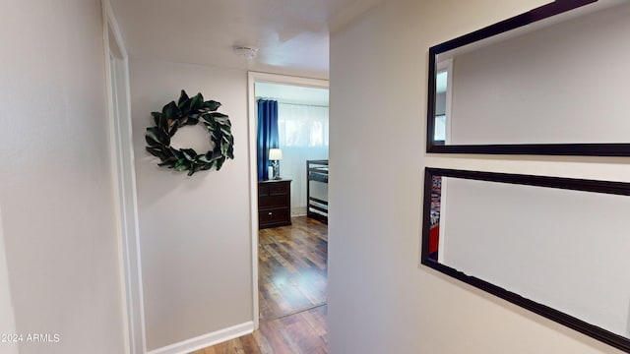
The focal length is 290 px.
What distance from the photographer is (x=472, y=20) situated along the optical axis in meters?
0.86

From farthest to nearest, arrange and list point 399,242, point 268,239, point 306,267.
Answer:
point 268,239, point 306,267, point 399,242

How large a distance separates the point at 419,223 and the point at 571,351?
0.50m

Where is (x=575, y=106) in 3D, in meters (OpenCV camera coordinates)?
(0.59, -0.16, 0.66)

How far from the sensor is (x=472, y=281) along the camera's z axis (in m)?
0.90

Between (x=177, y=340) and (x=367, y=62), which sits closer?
(x=367, y=62)

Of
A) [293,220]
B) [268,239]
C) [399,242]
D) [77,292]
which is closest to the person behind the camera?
[77,292]

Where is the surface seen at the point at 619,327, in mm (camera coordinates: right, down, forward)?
(643, 319, 617)

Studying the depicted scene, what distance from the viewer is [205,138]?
2.19 metres

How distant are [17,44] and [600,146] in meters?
1.06

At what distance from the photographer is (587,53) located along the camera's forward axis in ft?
2.12

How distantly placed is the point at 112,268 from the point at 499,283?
130cm

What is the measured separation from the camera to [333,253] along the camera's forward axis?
1588 millimetres

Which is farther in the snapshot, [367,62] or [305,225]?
[305,225]

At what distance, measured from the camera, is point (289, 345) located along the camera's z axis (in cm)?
230

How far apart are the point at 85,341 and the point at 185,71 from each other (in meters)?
1.89

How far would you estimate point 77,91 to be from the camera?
0.72m

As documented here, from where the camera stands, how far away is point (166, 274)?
2191 millimetres

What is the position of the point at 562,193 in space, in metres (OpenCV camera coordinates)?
(0.59, 0.04, 0.69)

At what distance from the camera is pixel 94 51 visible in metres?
0.94

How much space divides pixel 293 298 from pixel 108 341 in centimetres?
221

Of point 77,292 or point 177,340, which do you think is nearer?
point 77,292

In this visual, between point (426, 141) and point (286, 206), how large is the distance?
179 inches
